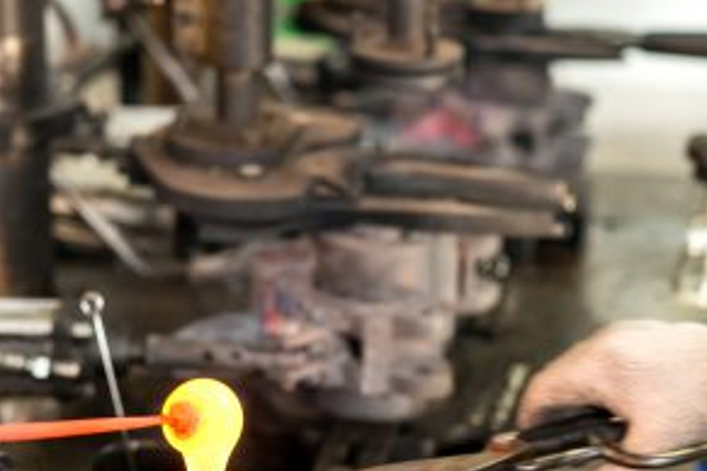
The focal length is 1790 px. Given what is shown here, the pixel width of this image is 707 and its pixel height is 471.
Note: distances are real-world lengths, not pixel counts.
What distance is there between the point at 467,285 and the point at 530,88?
510 millimetres

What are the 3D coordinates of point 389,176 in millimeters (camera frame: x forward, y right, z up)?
(1521, 31, 50)

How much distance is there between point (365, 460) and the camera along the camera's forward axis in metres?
1.39

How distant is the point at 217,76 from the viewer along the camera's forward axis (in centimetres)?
156

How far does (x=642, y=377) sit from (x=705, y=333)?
71 mm

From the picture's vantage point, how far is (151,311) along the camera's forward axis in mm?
1711

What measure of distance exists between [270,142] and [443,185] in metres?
0.15

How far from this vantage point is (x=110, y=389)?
1.35 m

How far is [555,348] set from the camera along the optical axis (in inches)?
66.7

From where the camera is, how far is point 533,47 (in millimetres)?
2093

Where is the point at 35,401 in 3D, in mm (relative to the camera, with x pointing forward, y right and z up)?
(1481, -261, -137)

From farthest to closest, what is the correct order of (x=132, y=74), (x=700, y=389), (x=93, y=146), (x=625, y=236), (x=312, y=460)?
(x=132, y=74) > (x=625, y=236) > (x=93, y=146) > (x=312, y=460) > (x=700, y=389)

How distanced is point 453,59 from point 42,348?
0.69 metres

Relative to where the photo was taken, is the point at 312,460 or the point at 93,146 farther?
the point at 93,146

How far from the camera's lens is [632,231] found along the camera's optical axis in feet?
6.75

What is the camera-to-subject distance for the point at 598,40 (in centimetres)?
210

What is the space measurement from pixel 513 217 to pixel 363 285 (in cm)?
14

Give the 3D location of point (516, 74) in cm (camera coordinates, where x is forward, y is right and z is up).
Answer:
(212, 19, 19)

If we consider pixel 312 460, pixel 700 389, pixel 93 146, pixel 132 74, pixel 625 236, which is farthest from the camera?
pixel 132 74

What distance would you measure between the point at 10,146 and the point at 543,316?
21.7 inches

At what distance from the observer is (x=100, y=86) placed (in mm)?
3574

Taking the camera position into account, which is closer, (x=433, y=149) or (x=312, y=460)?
(x=312, y=460)
